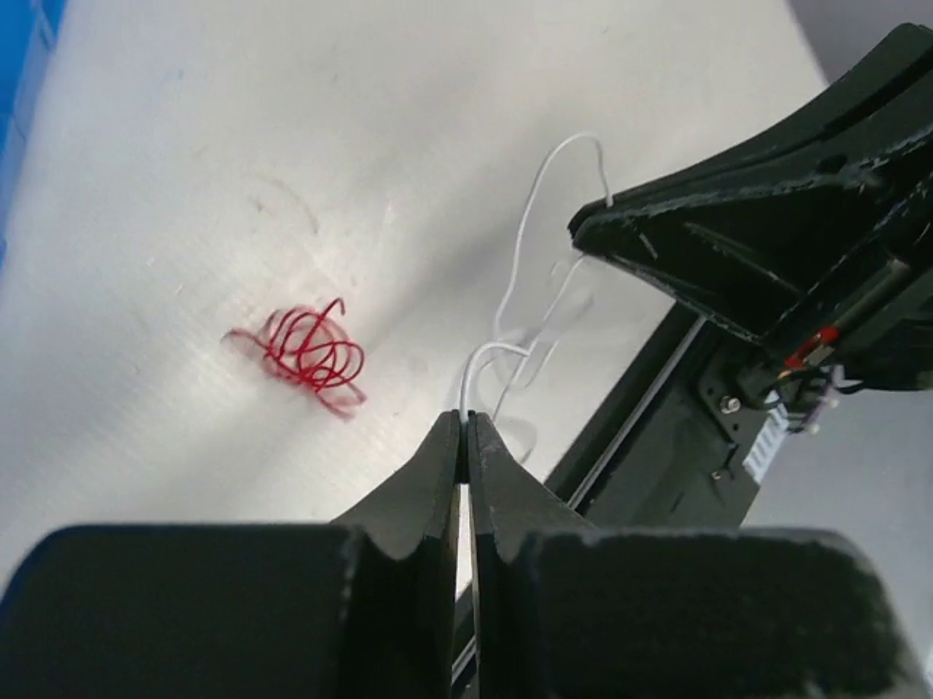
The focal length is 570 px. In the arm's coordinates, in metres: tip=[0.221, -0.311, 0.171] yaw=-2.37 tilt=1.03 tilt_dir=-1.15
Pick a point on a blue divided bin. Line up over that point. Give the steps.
Blue divided bin: at (34, 47)
Going straight down, the gripper lands at: (306, 405)
Error right in the image ≈ -0.111 m
Error up in the image ≈ 0.134 m
Image right, in the arm's axes = (cos(yaw), sin(yaw)) = (cos(-2.37), sin(-2.37)) = (-0.717, -0.697)
Image up, in the arm's axes = (-sin(yaw), cos(yaw)) = (0.697, -0.717)
Move = error right * image right + error up * image up = -0.111 * (-0.717, -0.697) + 0.134 * (0.697, -0.717) = (0.173, -0.019) m
New position = tip + move = (0.221, -0.311) + (0.173, -0.019) = (0.394, -0.330) m
Length of the move = sqrt(0.173^2 + (-0.019)^2) = 0.174 m
Lined up already (within 0.02 m)? 0.174 >= 0.02, so no
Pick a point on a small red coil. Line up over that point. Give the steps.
Small red coil: at (309, 353)
Going straight down, the gripper lands at: (306, 405)
Error right in the image ≈ 0.001 m
Error up in the image ≈ 0.027 m
Image right, in the arm's axes = (cos(yaw), sin(yaw)) = (cos(-2.37), sin(-2.37)) = (-0.717, -0.697)
Image up, in the arm's axes = (-sin(yaw), cos(yaw)) = (0.697, -0.717)
Move = error right * image right + error up * image up = 0.001 * (-0.717, -0.697) + 0.027 * (0.697, -0.717) = (0.018, -0.020) m
New position = tip + move = (0.221, -0.311) + (0.018, -0.020) = (0.239, -0.331) m
Length of the move = sqrt(0.018^2 + (-0.020)^2) = 0.027 m
Lined up already (within 0.02 m)? 0.027 >= 0.02, so no
